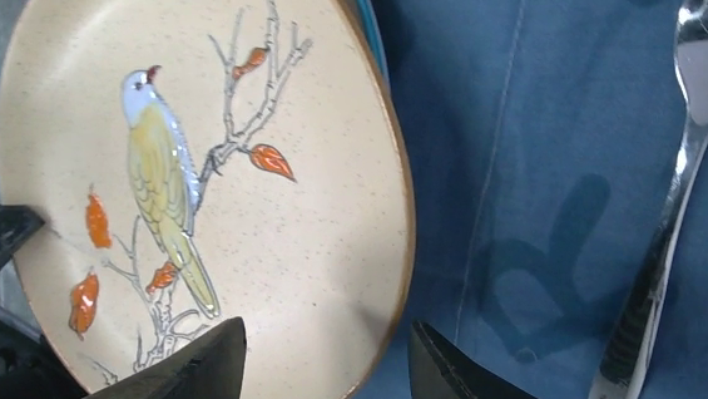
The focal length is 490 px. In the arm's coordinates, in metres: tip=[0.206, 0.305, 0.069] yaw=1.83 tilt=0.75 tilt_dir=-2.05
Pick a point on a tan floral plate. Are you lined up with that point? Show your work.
Tan floral plate: pixel (197, 132)
Where the gripper would land if it went straight down: (356, 312)
Error right in the image ≈ -0.078 m
Error up in the image ≈ 0.052 m
Image right, in the arm's axes = (cos(yaw), sin(yaw)) = (cos(1.83), sin(1.83)) = (-0.256, 0.967)
Image up, in the arm's axes = (-sin(yaw), cos(yaw)) = (-0.967, -0.256)
Move = error right × image right + error up × image up = -0.078 × (-0.256, 0.967) + 0.052 × (-0.967, -0.256) = (-0.030, -0.089) m
New position = tip + move = (0.206, 0.305) + (-0.030, -0.089) = (0.176, 0.216) m
Length of the move = √((-0.030)² + (-0.089)²) = 0.094 m
Lined up (within 0.02 m)? 0.094 ≥ 0.02, so no
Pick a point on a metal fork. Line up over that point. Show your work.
Metal fork: pixel (703, 37)
Where the gripper would land if it went straight down: (356, 312)
Error right in the image ≈ 0.076 m
Error up in the image ≈ 0.081 m
Image right, in the arm's axes = (cos(yaw), sin(yaw)) = (cos(1.83), sin(1.83)) = (-0.256, 0.967)
Image up, in the arm's axes = (-sin(yaw), cos(yaw)) = (-0.967, -0.256)
Move = error right × image right + error up × image up = 0.076 × (-0.256, 0.967) + 0.081 × (-0.967, -0.256) = (-0.098, 0.053) m
New position = tip + move = (0.206, 0.305) + (-0.098, 0.053) = (0.108, 0.358) m
Length of the move = √((-0.098)² + 0.053²) = 0.111 m
Lined up before the move (within 0.02 m)? 0.111 ≥ 0.02, so no
